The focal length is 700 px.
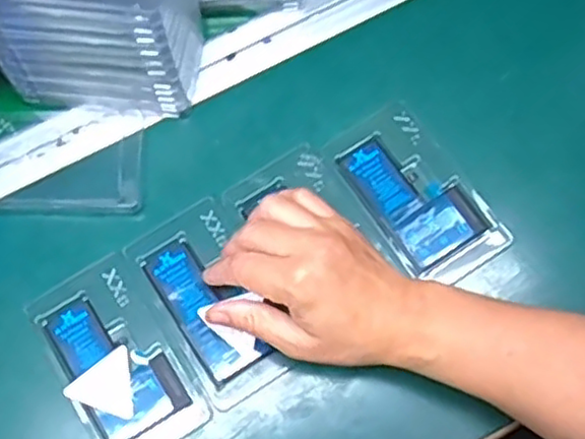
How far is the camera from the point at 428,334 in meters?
0.41

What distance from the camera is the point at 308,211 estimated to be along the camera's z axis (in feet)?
1.40

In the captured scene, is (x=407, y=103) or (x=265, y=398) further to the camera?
(x=407, y=103)

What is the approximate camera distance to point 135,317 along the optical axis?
453 mm

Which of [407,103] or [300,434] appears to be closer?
[300,434]

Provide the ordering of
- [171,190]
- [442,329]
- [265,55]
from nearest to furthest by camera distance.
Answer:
[442,329]
[171,190]
[265,55]

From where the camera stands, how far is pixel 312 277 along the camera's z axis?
1.276 feet

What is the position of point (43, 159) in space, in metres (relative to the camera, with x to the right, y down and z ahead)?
(-0.180, -0.044, 0.496)

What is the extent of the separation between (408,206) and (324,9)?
0.567ft

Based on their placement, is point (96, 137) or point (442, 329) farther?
point (96, 137)

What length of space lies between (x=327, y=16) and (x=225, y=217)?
184mm

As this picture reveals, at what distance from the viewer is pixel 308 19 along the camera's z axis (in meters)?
0.54

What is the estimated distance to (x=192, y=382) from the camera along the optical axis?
17.41 inches

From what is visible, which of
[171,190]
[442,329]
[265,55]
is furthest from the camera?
[265,55]

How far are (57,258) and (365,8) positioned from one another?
29.8 centimetres

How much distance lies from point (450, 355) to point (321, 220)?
0.11 metres

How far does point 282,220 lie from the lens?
0.42 metres

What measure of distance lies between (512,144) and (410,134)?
0.237 feet

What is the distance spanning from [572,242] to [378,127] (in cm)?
15.3

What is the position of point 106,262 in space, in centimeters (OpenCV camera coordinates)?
(-12.6, 2.9, 46.4)

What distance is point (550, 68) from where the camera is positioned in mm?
534

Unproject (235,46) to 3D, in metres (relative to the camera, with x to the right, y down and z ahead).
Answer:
(-0.044, -0.131, 0.533)

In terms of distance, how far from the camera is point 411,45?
1.743 feet
